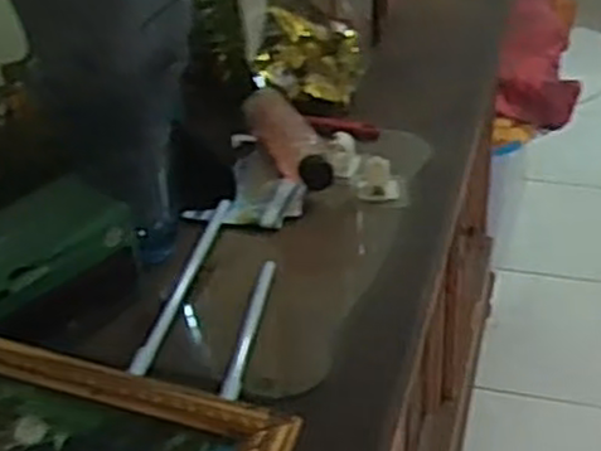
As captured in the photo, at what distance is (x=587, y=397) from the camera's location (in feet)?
6.110

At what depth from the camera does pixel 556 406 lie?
1.829 meters

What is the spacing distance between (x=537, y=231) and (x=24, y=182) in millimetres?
1624

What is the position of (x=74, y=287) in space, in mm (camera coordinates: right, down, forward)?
(-174, 48, 733)

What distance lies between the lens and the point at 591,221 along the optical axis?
91.31 inches

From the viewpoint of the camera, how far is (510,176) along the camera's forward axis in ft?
8.263

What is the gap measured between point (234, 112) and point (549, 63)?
1.085m

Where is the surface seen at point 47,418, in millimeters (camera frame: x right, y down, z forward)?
(-157, 120, 588)

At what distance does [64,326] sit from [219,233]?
0.613 feet

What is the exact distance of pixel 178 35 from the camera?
732 mm

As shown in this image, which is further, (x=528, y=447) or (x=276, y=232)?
(x=528, y=447)

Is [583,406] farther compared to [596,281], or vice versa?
[596,281]

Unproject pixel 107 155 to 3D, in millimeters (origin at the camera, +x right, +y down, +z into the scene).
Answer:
(-159, -58, 791)

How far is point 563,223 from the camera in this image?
2307mm

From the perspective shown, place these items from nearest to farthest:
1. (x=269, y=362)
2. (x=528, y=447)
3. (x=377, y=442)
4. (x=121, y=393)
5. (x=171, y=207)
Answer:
1. (x=121, y=393)
2. (x=377, y=442)
3. (x=269, y=362)
4. (x=171, y=207)
5. (x=528, y=447)

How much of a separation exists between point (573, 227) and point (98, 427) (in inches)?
74.47

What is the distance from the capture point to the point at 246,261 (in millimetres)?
846

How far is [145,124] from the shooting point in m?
0.757

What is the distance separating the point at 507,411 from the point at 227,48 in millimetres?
1061

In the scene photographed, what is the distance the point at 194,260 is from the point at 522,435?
3.702ft

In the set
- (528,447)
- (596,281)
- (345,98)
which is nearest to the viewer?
(345,98)

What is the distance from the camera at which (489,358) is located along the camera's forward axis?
1.918m

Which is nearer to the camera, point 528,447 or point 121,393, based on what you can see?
point 121,393
